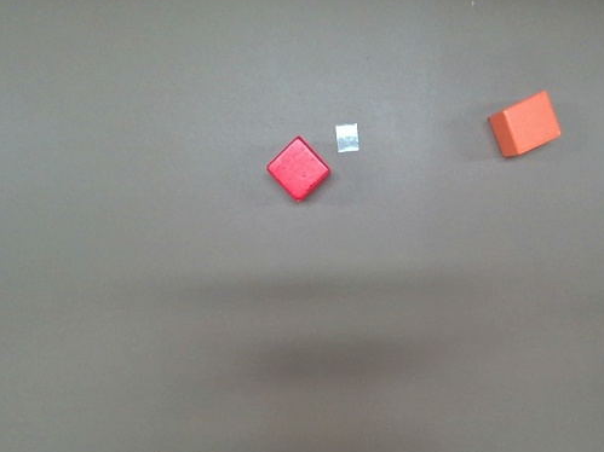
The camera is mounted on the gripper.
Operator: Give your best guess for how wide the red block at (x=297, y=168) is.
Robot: 5.1 cm
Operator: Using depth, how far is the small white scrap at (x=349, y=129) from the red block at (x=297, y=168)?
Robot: 8.1 cm
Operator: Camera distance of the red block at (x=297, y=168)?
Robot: 49.3 cm
